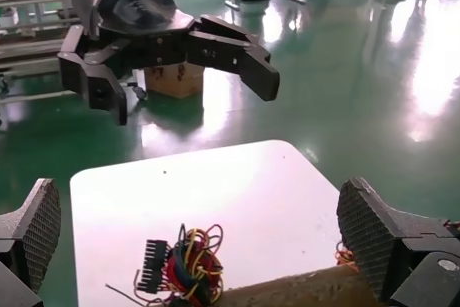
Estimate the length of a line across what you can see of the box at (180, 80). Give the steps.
Actual size ≈ 38.3 cm
Edge pixels: (145, 80), (202, 80)
Size in pixels = 202 - 145 = 57 px
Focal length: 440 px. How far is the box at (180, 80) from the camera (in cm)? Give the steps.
Depth = focal length · actual size / size in pixels = 440 · 38.3 / 57 = 295.6 cm
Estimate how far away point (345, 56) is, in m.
3.220
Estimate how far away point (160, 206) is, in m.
0.886
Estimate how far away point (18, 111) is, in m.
2.834
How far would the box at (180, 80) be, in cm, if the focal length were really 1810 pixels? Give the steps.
Depth = focal length · actual size / size in pixels = 1810 · 38.3 / 57 = 1216.2 cm
